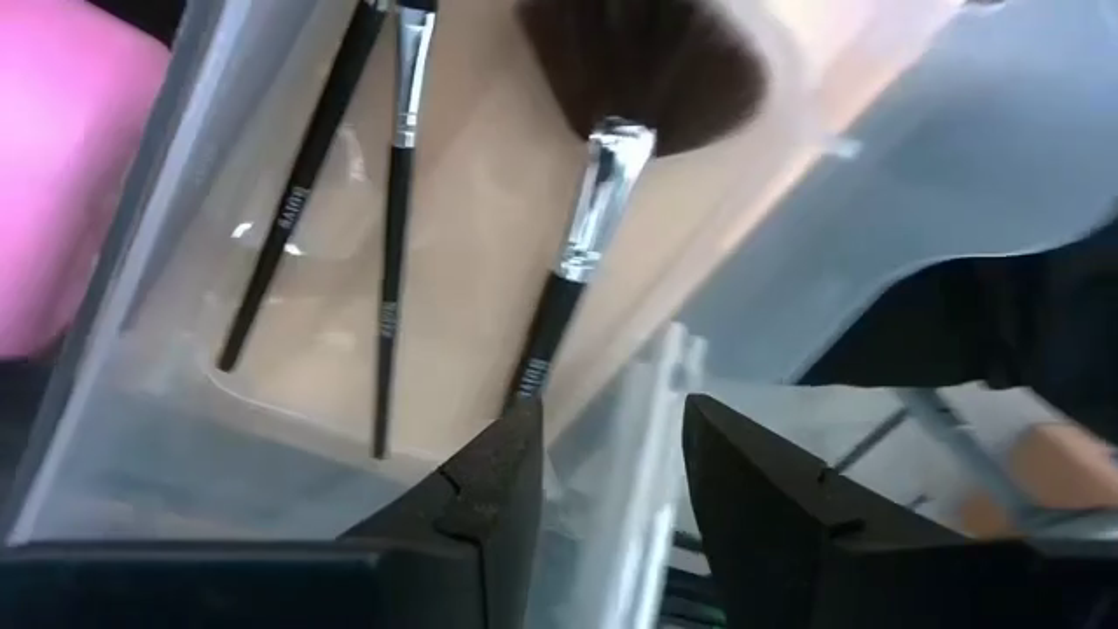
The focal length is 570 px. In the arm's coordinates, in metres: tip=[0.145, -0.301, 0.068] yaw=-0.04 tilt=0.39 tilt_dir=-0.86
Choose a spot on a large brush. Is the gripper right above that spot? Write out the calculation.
Large brush: at (654, 67)
Spot straight below the gripper: (529, 239)
Gap right in the image ≈ 0.029 m
Gap up in the image ≈ 0.049 m
Image right, in the arm's axes = (cos(yaw), sin(yaw)) = (cos(-0.04), sin(-0.04)) = (0.999, -0.040)
Image up, in the arm's axes = (-sin(yaw), cos(yaw)) = (0.040, 0.999)
Move = gap right × image right + gap up × image up = 0.029 × (0.999, -0.040) + 0.049 × (0.040, 0.999) = (0.031, 0.048) m
New position = tip + move = (0.145, -0.301) + (0.031, 0.048) = (0.176, -0.253) m
Distance to move = √(0.031² + 0.048²) = 0.057 m
Lined up (within 0.02 m)? 0.057 ≥ 0.02, so no
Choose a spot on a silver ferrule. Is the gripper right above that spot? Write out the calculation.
Silver ferrule: at (622, 140)
Spot straight below the gripper: (529, 239)
Gap right in the image ≈ 0.022 m
Gap up in the image ≈ 0.033 m
Image right, in the arm's axes = (cos(yaw), sin(yaw)) = (cos(-0.04), sin(-0.04)) = (0.999, -0.040)
Image up, in the arm's axes = (-sin(yaw), cos(yaw)) = (0.040, 0.999)
Move = gap right × image right + gap up × image up = 0.022 × (0.999, -0.040) + 0.033 × (0.040, 0.999) = (0.023, 0.032) m
New position = tip + move = (0.145, -0.301) + (0.023, 0.032) = (0.168, -0.269) m
Distance to move = √(0.023² + 0.032²) = 0.039 m
Lined up (within 0.02 m)? 0.039 ≥ 0.02, so no
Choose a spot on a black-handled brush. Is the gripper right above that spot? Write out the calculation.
Black-handled brush: at (308, 159)
Spot straight below the gripper: (529, 239)
Gap right in the image ≈ -0.054 m
Gap up in the image ≈ 0.031 m
Image right, in the arm's axes = (cos(yaw), sin(yaw)) = (cos(-0.04), sin(-0.04)) = (0.999, -0.040)
Image up, in the arm's axes = (-sin(yaw), cos(yaw)) = (0.040, 0.999)
Move = gap right × image right + gap up × image up = -0.054 × (0.999, -0.040) + 0.031 × (0.040, 0.999) = (-0.053, 0.033) m
New position = tip + move = (0.145, -0.301) + (-0.053, 0.033) = (0.092, -0.268) m
Distance to move = √((-0.053)² + 0.033²) = 0.062 m
Lined up (within 0.02 m)? 0.062 ≥ 0.02, so no
